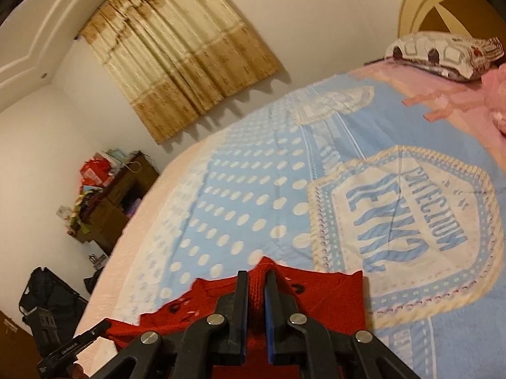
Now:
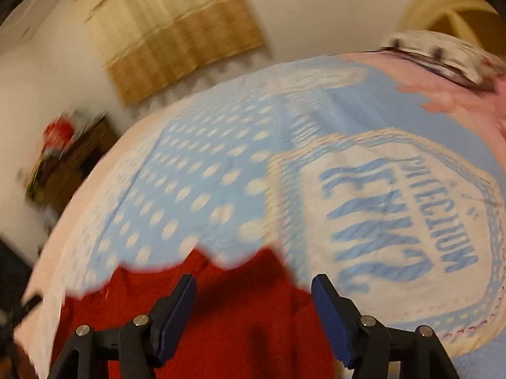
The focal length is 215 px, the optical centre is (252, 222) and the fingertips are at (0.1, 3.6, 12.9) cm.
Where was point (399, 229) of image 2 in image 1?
[405, 225]
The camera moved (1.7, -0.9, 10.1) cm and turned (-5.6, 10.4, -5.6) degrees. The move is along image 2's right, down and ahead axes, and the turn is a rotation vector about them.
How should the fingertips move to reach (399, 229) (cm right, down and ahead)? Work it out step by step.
In image 1: (405, 225)
Lens distortion: too large to triangulate
Depth ≈ 17.9 cm
Right of the camera ≈ 14.8 cm
Down from the camera ≈ 0.7 cm
From the fingertips = (right, down, depth) − fingertips = (14.8, 0.7, 17.9) − (0.1, 3.6, 12.9) = (14.7, -2.9, 5.0) cm
Between the fingers? no
